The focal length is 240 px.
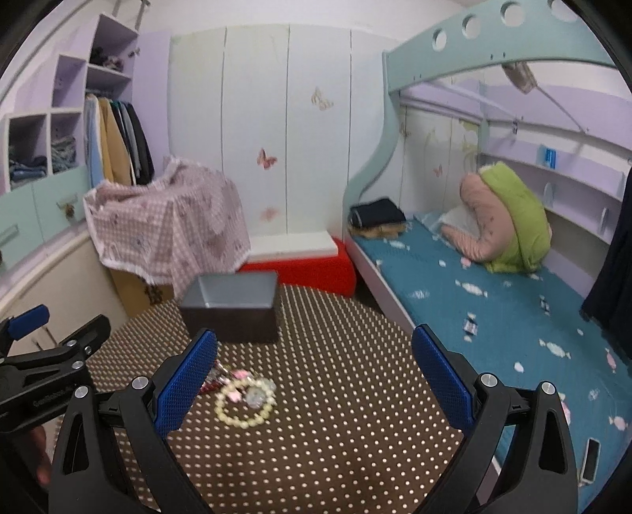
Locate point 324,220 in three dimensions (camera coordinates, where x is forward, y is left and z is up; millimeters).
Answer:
(1625, -92, 288)

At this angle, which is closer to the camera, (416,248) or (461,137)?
(416,248)

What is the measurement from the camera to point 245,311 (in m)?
0.31

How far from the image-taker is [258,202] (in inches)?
59.13

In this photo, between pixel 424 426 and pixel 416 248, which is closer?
pixel 424 426

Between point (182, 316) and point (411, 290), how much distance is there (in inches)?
33.85

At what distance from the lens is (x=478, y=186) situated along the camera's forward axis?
1112 millimetres

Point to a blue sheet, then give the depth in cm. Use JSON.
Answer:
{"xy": [493, 300], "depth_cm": 83.1}

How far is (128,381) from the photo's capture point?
244mm

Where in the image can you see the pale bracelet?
(247,401)

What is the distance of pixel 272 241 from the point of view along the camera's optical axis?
1.49 m

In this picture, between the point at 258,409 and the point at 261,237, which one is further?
the point at 261,237

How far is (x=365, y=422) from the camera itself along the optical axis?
0.724 ft

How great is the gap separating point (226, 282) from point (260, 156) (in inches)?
48.40

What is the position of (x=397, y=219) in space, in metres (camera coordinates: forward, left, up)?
(1.372, -0.510, 0.259)

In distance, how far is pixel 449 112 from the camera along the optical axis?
1320 mm

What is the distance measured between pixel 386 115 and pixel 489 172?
738 millimetres

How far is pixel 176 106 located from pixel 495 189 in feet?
6.35

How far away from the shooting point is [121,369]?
0.26 meters
